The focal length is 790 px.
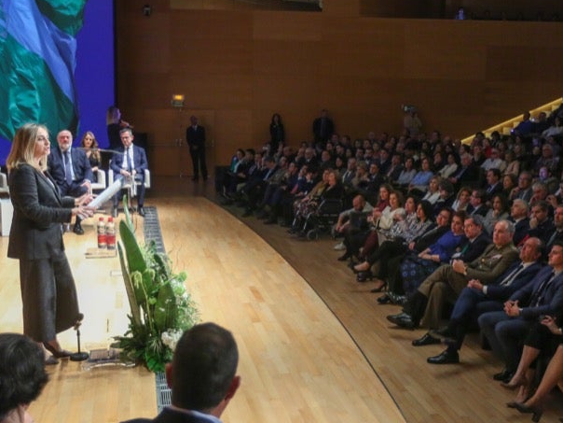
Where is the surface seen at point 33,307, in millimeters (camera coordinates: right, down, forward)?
(-1468, 569, 4729)

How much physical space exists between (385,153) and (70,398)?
9.21 m

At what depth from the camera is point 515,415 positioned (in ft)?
15.6

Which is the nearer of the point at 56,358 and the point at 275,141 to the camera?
the point at 56,358

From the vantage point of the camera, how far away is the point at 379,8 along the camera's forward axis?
17014mm

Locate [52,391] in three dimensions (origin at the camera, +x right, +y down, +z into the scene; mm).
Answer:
(-1327, 1046, 4636)

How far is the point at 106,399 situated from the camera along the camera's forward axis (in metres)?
4.54

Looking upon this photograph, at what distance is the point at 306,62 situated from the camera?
16654mm

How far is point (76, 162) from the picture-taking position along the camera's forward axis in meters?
9.38

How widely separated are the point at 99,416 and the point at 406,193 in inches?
252

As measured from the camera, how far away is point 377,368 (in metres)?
5.57

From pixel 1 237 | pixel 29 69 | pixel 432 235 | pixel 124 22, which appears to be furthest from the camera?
pixel 124 22

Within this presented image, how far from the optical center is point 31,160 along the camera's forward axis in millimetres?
4568

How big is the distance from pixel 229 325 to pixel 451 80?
12.1 metres

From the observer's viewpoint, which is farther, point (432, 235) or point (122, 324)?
point (432, 235)

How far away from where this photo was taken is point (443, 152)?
12668 millimetres

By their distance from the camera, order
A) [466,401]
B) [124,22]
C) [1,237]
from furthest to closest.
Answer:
[124,22] → [1,237] → [466,401]

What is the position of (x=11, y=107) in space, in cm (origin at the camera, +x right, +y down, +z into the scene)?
(-377, -145, 1121)

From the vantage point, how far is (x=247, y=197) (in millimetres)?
12934

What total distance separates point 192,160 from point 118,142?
12.9 feet

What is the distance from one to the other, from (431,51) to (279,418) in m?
13.5

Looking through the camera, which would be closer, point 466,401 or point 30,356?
point 30,356

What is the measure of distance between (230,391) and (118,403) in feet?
8.91
